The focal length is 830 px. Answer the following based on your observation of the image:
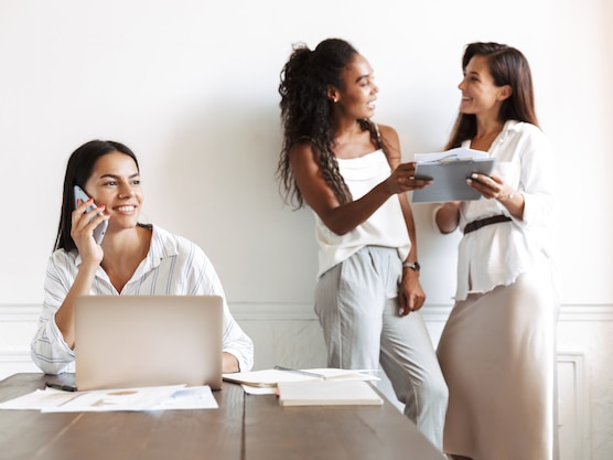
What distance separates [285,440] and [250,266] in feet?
6.94

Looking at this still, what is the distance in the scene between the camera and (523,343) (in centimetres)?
290

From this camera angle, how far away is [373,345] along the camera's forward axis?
2973mm

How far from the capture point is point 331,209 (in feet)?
9.91

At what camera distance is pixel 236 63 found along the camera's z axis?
344 centimetres

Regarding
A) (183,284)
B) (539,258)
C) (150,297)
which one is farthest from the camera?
(539,258)

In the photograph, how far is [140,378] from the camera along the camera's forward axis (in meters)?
1.76

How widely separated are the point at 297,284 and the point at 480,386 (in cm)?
85

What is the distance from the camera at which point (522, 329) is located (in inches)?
114

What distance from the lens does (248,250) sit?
3.42 meters

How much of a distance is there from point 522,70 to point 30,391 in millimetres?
2137

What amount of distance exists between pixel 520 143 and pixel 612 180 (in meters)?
0.68

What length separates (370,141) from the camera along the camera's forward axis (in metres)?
3.24

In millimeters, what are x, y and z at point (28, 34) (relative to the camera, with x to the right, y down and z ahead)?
(-1160, -813, 3439)

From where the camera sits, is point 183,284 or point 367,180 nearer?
point 183,284

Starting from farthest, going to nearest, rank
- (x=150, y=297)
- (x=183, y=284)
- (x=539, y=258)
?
(x=539, y=258)
(x=183, y=284)
(x=150, y=297)

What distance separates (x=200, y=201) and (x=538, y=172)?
1.35 meters

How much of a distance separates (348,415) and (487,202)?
1662 mm

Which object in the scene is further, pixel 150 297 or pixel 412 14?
pixel 412 14

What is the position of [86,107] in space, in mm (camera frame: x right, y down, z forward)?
(-912, -507, 3426)

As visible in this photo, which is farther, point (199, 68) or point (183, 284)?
point (199, 68)

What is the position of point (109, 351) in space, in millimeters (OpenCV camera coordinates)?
(-416, 256, 1749)

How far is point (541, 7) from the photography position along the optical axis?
3474 mm
